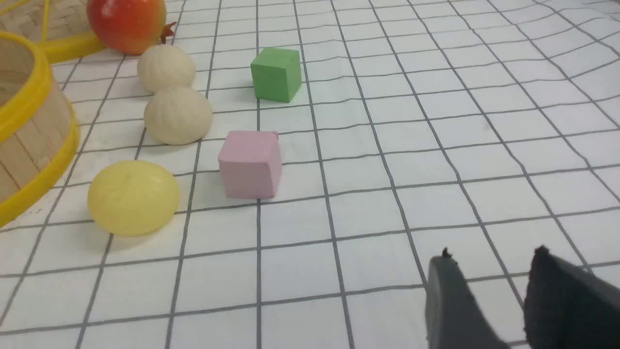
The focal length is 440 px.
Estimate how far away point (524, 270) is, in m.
0.255
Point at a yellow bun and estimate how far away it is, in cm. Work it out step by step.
Position in the image: (134, 192)
Endpoints: (133, 160), (133, 235)
Apparent size = 235 - 160 = 75 px
Real size ≈ 4.8 cm
Depth = focal length × real size / apparent size = 440 × 4.8 / 75 = 28.2 cm
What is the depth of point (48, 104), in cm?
32.6
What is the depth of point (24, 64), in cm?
37.6
